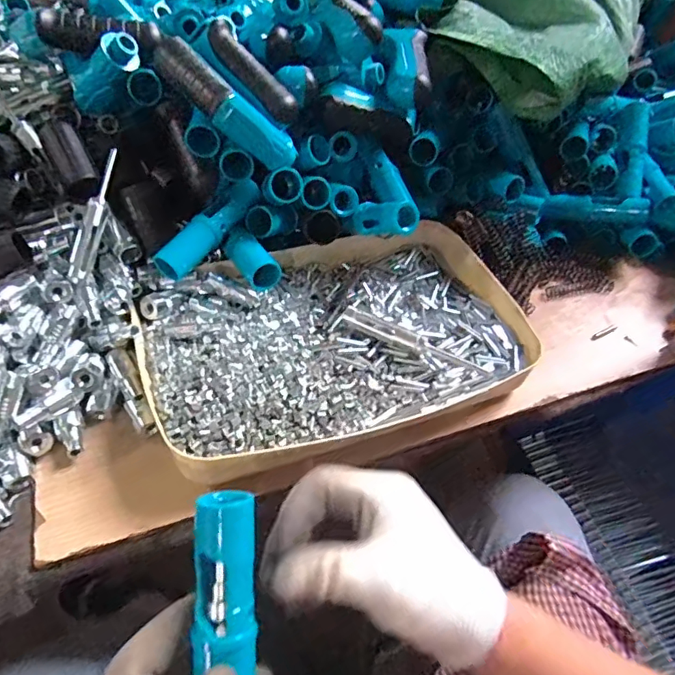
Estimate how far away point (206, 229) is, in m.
0.45
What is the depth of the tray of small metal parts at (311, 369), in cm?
46.0
